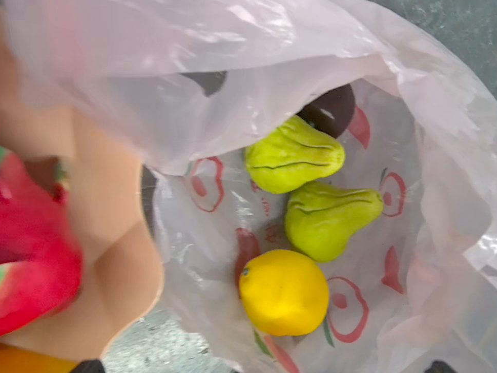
After applying np.flipud to the image, which would appear higher, the yellow lemon or the bumpy green fruit at column 328, row 213?

The yellow lemon

After applying np.flipud to the image, which would appear lower, the yellow lemon or the bumpy green fruit at column 328, row 213?

The bumpy green fruit

